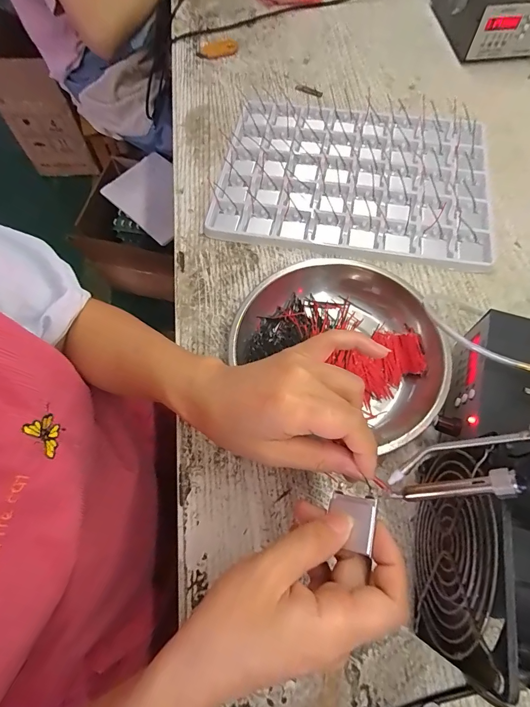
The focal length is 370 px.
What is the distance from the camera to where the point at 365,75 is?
54.5cm

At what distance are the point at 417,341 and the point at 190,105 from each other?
0.45 metres

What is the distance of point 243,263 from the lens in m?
0.41

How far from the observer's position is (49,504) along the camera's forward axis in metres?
0.26

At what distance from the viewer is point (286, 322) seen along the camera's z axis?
369 millimetres

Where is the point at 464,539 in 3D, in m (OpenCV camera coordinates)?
(0.116, 0.109, 0.217)

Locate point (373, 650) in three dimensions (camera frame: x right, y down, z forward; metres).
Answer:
(0.077, 0.210, 0.263)

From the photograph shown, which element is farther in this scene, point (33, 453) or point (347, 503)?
point (33, 453)

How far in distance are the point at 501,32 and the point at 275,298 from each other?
0.51 m

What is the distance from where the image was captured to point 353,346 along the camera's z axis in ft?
0.81

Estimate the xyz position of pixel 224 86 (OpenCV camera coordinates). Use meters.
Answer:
(-0.057, -0.382, 0.532)

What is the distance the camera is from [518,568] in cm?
17.6

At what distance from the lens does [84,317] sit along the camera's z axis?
1.086ft

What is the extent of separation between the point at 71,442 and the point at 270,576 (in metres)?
0.18

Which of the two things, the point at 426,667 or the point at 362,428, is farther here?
the point at 426,667

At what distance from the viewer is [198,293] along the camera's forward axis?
15.43 inches

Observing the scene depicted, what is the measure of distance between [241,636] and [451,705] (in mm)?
183

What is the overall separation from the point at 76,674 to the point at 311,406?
316mm

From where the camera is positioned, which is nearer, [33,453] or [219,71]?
[33,453]

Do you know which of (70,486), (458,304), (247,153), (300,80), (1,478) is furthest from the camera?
(300,80)

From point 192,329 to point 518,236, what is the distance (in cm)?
36.8

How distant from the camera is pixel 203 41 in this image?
1.900 feet

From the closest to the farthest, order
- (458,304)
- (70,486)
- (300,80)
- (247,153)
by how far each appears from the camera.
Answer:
(70,486)
(458,304)
(247,153)
(300,80)
